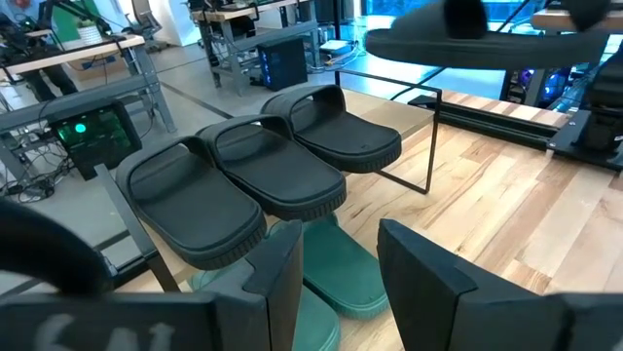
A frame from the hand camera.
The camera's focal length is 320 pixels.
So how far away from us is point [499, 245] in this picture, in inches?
around 16.9 in
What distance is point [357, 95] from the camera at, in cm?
around 54.0 cm
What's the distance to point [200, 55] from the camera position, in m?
around 5.220 m
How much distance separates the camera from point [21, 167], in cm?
around 232.3 cm
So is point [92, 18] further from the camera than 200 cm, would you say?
yes
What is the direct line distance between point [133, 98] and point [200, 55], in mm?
around 2857 mm
